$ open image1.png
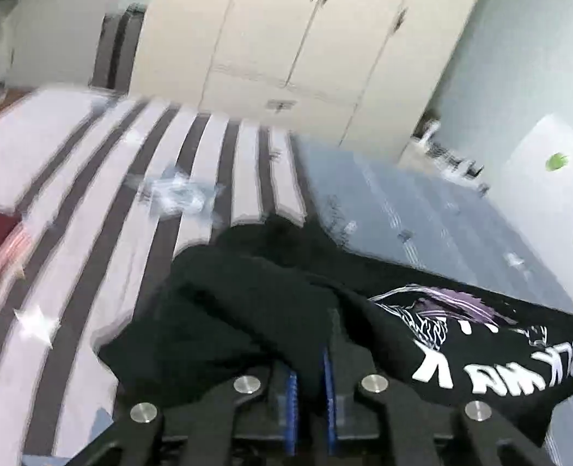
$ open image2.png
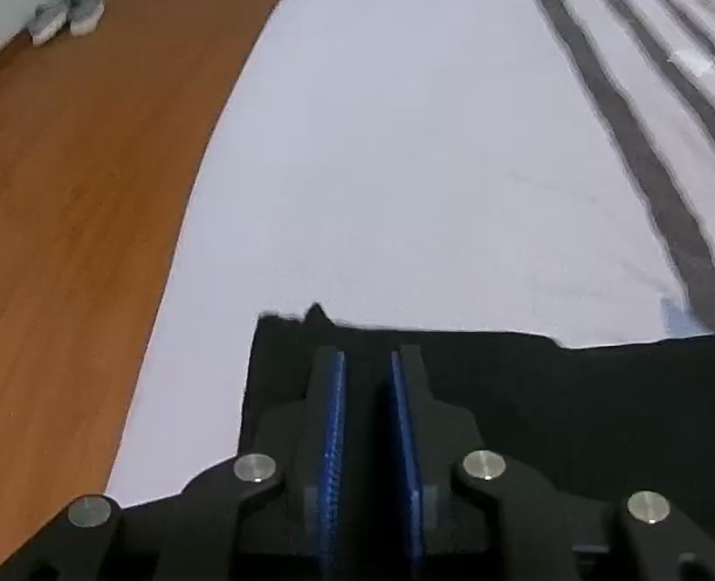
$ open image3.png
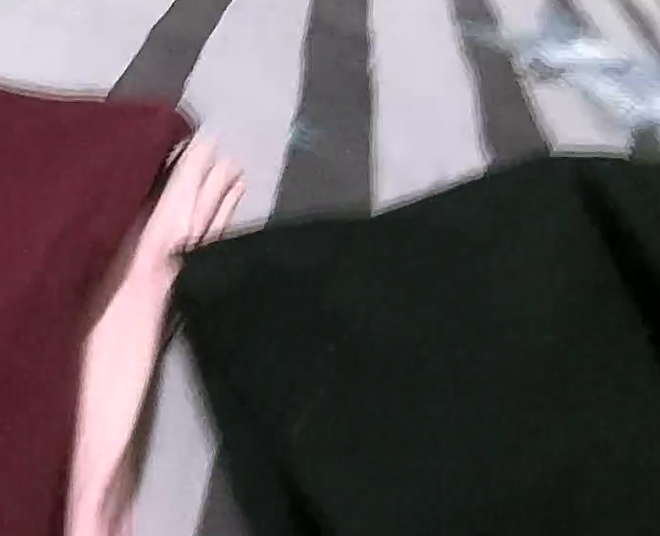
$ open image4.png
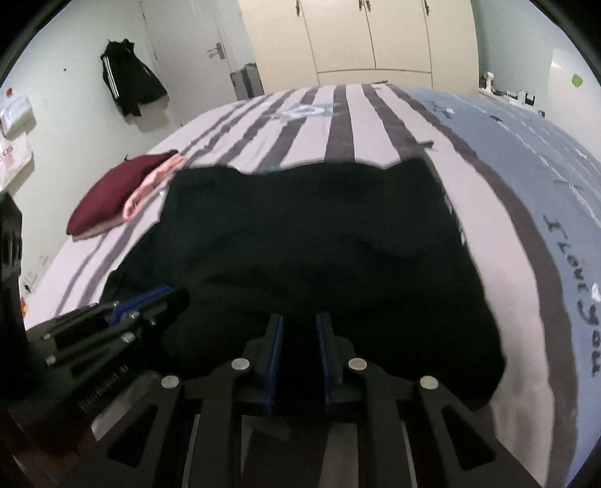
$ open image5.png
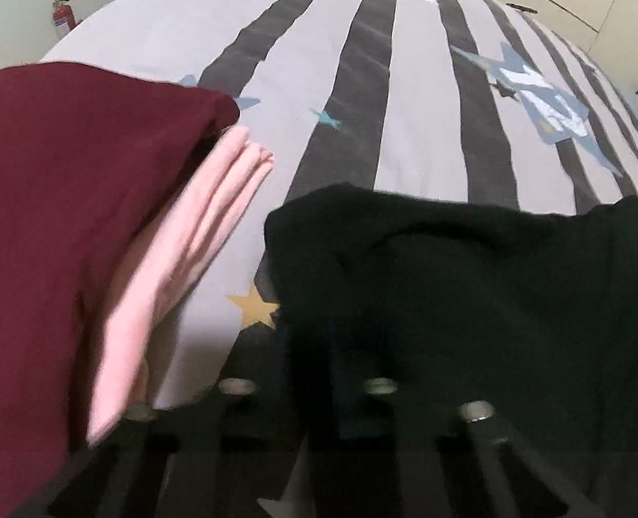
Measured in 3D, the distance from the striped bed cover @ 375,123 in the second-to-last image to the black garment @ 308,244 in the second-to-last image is 0.35m.
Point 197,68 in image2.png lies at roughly 1.33m from the camera.
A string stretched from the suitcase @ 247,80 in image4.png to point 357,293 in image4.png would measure 1.84m.
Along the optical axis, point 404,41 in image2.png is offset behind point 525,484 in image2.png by 0.37m.
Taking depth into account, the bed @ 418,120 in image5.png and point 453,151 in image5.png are 0.03m apart.
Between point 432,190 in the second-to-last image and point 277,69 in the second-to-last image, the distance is 1.59m.
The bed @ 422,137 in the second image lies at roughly 0.35m from the camera.
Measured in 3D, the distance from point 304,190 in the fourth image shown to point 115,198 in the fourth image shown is 0.35m.
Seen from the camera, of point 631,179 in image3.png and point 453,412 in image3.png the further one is point 631,179 in image3.png.
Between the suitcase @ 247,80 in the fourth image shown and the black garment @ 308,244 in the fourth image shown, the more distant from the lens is the suitcase.
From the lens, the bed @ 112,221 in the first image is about 0.55m away.
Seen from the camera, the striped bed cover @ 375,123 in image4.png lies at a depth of 0.38m.
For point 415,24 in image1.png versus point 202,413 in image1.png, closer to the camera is point 202,413 in image1.png.
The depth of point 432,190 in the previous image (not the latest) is 0.16m.
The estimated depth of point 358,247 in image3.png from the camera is 0.20m.
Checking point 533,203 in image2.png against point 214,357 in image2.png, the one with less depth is point 214,357 in image2.png.
